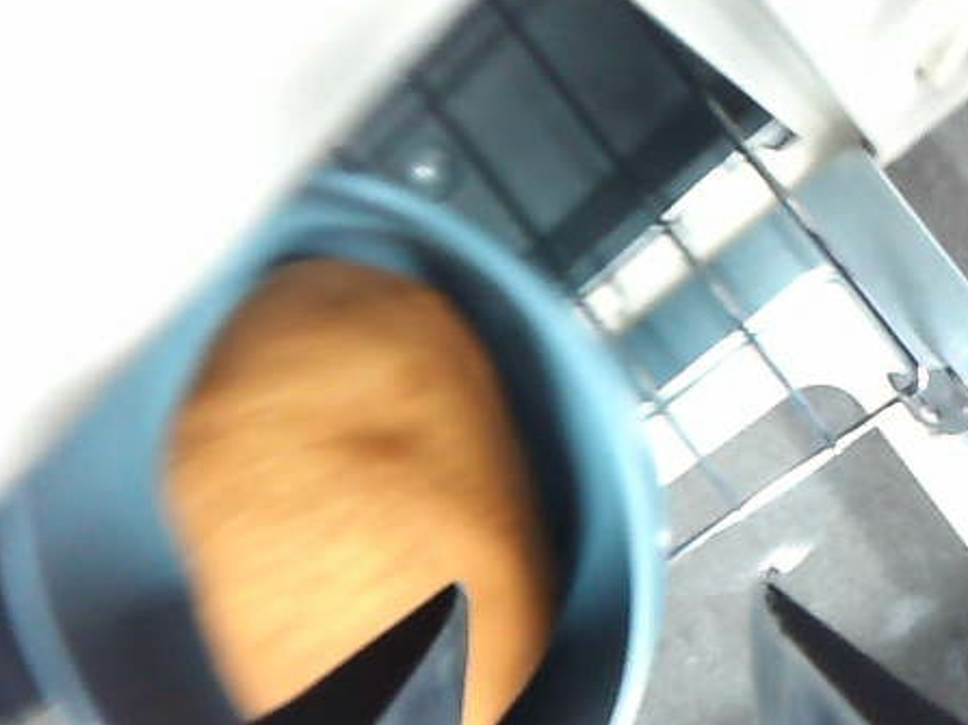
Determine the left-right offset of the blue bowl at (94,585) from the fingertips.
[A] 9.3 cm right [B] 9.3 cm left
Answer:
[B]
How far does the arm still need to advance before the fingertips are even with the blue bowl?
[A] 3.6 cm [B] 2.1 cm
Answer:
[A]
